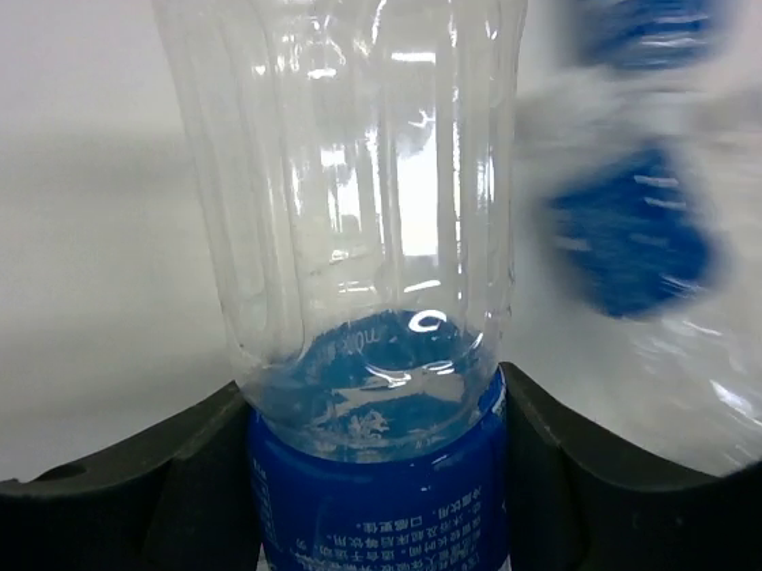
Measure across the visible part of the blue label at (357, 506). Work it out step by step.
Real size ≈ 5.1 cm
Edges: (259, 509), (504, 502)
Apparent size = √((504 - 259)² + (509 - 502)²) = 245 px
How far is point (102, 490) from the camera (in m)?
0.062
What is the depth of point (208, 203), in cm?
22.3
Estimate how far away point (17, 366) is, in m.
0.192
